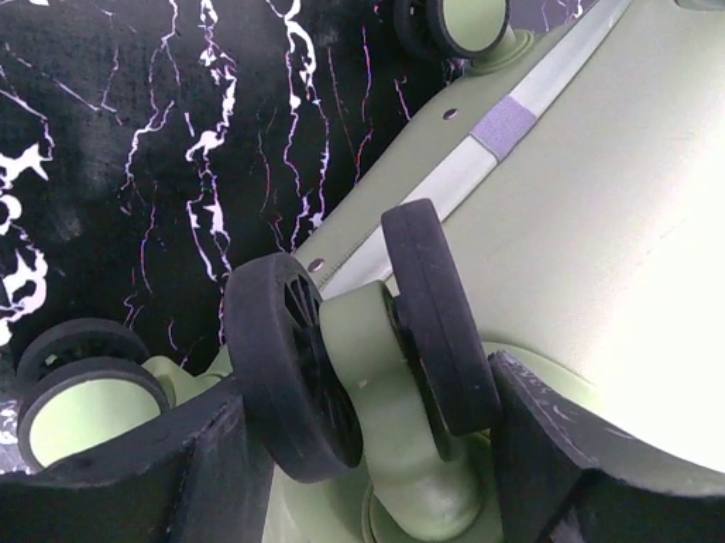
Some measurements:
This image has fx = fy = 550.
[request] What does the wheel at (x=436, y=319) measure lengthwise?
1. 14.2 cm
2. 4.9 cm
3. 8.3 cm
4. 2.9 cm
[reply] 2
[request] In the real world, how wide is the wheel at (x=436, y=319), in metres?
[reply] 0.013 m
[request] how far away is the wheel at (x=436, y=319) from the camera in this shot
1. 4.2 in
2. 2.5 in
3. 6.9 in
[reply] 1
